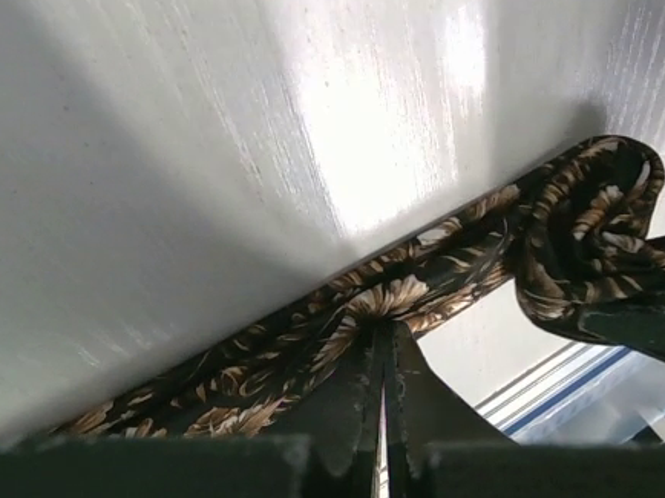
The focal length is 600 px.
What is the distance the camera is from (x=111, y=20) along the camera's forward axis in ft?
0.233

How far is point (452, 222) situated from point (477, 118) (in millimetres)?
28

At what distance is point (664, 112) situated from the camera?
5.97 inches

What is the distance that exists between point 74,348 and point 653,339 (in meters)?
0.120

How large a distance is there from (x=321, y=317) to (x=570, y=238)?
0.061m

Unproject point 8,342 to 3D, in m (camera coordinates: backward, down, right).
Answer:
(-0.100, 0.015, -0.052)

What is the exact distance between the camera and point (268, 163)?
0.323 ft

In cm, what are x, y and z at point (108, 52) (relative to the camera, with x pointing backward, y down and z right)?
(-7.3, -2.3, -2.6)

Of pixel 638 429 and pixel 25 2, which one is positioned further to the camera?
pixel 638 429

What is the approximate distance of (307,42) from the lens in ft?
0.280

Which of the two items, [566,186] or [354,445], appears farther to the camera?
[566,186]

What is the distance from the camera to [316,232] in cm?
11.7

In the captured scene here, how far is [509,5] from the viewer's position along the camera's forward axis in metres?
0.098

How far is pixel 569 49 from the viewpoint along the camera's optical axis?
0.374 ft

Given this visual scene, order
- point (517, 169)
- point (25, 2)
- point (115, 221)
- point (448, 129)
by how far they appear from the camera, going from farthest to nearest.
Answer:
point (517, 169) > point (448, 129) > point (115, 221) > point (25, 2)

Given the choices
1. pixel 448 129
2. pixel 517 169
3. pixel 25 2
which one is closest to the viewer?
pixel 25 2

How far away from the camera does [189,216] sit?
99mm

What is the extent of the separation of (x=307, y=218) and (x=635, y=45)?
81 millimetres

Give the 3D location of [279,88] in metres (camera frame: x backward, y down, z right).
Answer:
(-0.089, -0.024, -0.008)

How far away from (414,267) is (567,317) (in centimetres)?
3.8

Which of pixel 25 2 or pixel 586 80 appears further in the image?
pixel 586 80

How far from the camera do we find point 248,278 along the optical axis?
11.8 cm
